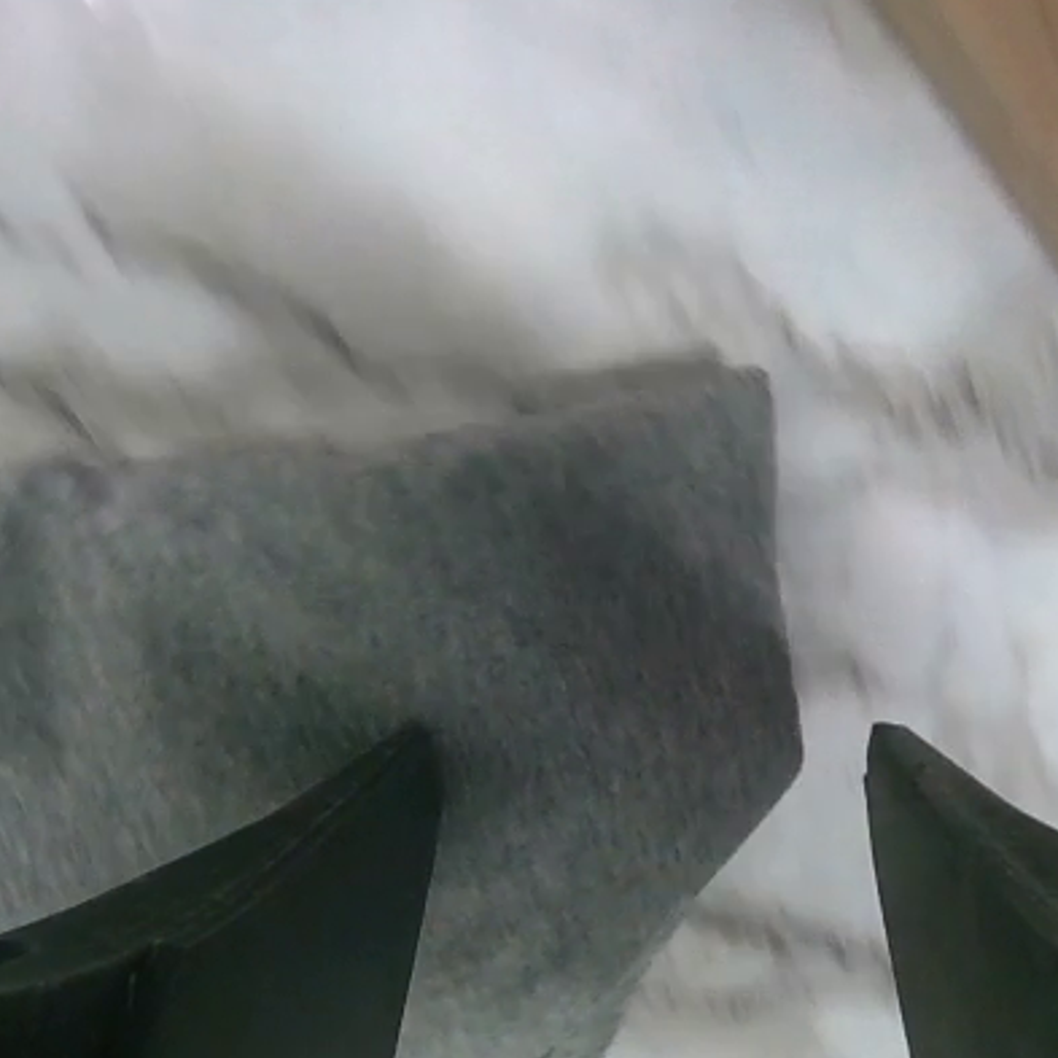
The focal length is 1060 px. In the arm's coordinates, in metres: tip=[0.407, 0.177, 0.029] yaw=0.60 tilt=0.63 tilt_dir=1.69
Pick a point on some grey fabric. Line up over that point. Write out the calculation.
Grey fabric: at (87, 666)
Going straight down, the gripper lands at: (630, 726)
Gap right in the picture ≈ -0.070 m
Gap up in the picture ≈ 0.018 m
Picture right, in the arm's axes = (cos(yaw), sin(yaw)) = (cos(0.60), sin(0.60)) = (0.825, 0.565)
Picture up, in the arm's axes = (-sin(yaw), cos(yaw)) = (-0.565, 0.825)
Move = gap right × picture right + gap up × picture up = -0.070 × (0.825, 0.565) + 0.018 × (-0.565, 0.825) = (-0.068, -0.025) m
Goal = tip + move = (0.407, 0.177) + (-0.068, -0.025) = (0.339, 0.152) m
Distance to move = √((-0.068)² + (-0.025)²) = 0.072 m
Lined up already (within 0.02 m)? 0.072 ≥ 0.02, so no
